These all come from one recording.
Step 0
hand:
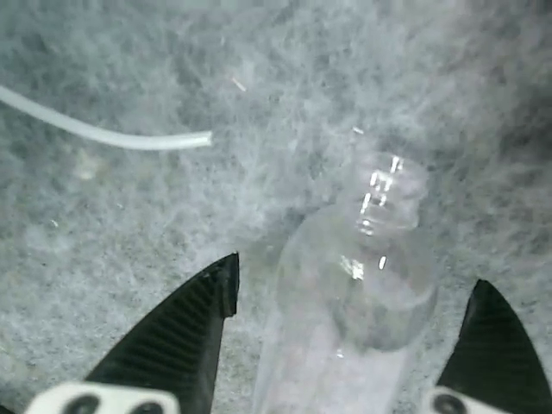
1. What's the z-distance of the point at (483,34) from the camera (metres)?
0.088 meters.
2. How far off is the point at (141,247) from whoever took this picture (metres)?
0.125 meters.
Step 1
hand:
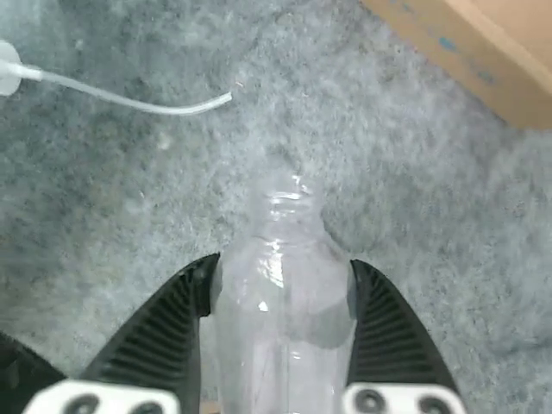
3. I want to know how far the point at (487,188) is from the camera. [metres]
0.203 meters.
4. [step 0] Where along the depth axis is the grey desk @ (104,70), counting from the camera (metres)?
0.096 meters.
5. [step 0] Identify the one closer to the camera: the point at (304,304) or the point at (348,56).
The point at (348,56).
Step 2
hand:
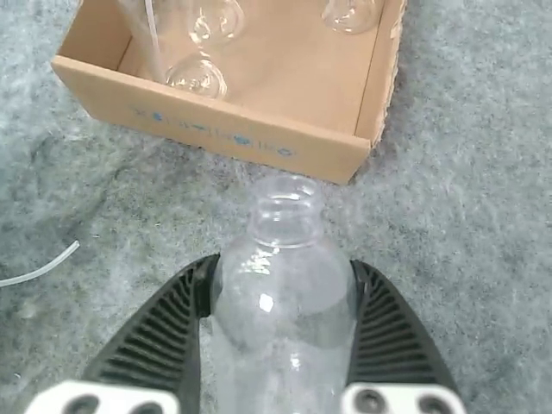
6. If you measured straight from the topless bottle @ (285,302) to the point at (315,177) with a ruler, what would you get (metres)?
0.112 meters.
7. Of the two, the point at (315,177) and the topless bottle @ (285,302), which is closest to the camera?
The topless bottle @ (285,302).
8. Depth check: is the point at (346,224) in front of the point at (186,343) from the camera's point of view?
No.
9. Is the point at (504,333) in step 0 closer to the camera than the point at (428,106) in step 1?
Yes.
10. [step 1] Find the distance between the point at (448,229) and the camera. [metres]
0.208 meters.
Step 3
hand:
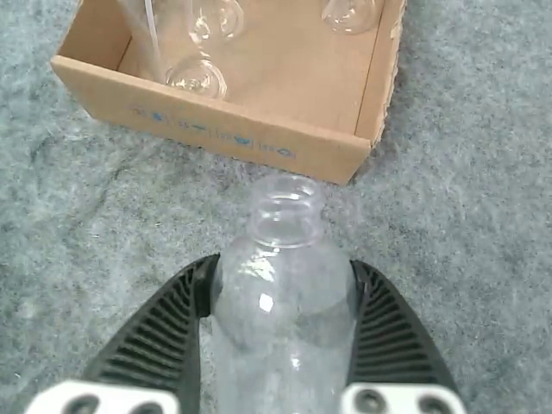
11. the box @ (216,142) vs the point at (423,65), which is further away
The point at (423,65).
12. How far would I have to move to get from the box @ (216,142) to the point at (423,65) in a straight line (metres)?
0.140 meters.
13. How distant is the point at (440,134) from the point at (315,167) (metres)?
0.083 meters.
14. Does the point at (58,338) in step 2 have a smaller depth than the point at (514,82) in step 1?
No.
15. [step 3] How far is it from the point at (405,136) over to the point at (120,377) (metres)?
0.200 meters.
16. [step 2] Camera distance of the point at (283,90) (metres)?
0.238 meters.
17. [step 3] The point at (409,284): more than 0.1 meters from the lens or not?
Yes.
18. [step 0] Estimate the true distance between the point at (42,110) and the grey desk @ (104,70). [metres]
0.022 meters.
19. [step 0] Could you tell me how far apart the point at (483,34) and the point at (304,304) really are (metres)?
0.095 meters.
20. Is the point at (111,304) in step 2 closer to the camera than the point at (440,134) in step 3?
Yes.
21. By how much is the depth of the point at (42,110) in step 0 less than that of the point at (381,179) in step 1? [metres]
0.099 meters.
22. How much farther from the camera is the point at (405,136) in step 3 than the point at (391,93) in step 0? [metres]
0.136 meters.
